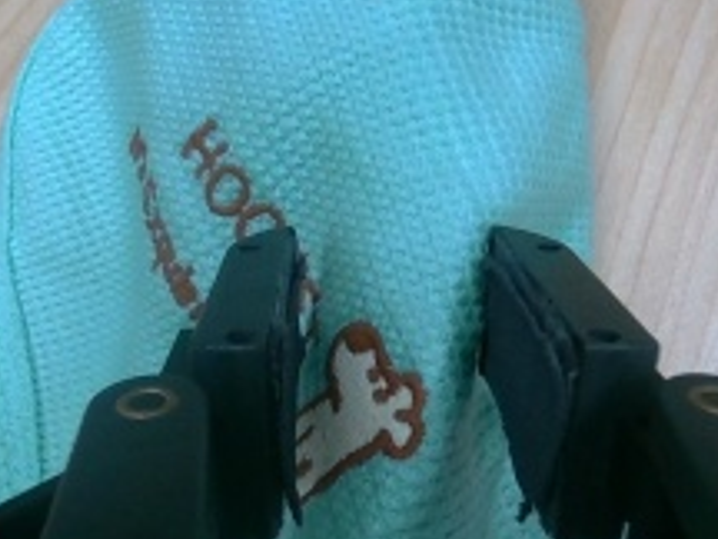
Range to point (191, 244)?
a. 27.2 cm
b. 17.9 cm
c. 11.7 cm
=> c
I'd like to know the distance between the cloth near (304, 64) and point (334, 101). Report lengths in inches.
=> 0.3 in
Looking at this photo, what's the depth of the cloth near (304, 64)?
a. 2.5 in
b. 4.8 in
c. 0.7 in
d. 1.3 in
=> b
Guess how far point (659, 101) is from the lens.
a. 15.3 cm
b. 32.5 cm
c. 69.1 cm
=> a
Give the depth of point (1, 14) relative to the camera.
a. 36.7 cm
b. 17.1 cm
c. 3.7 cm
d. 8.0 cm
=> b
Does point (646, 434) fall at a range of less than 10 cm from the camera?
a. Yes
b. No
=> a
